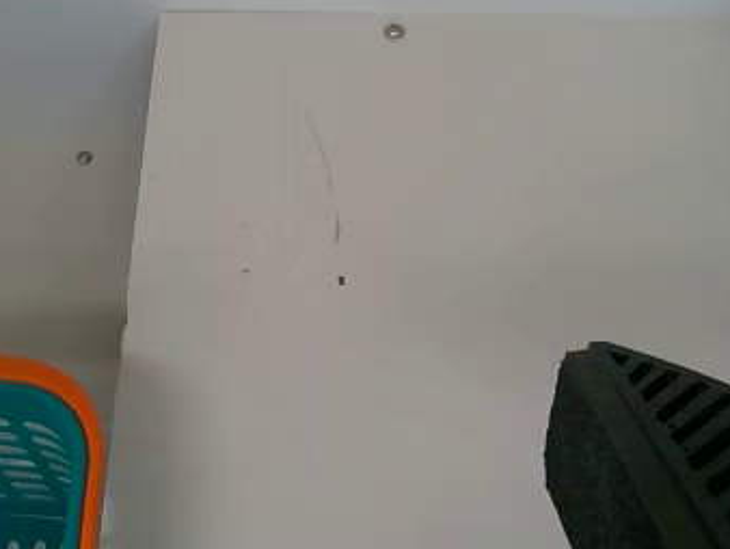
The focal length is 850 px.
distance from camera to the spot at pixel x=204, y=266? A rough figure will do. 51 centimetres.
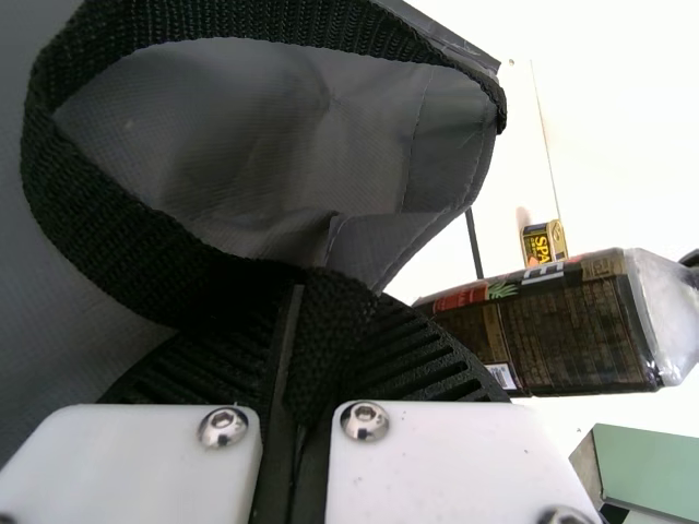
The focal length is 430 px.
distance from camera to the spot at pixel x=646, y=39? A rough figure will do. 67 centimetres.
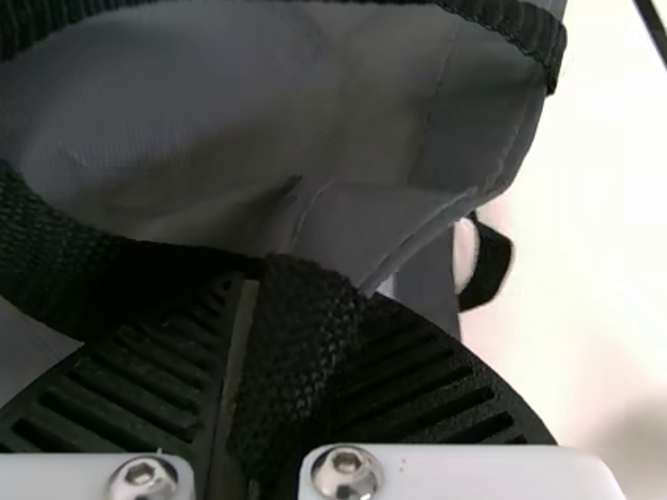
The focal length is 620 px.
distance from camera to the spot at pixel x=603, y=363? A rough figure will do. 41 centimetres.
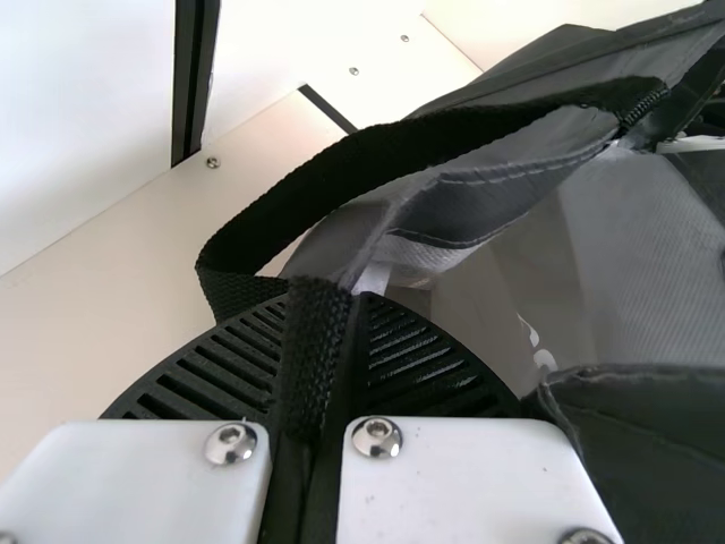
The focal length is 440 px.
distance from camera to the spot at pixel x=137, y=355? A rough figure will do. 35 centimetres.
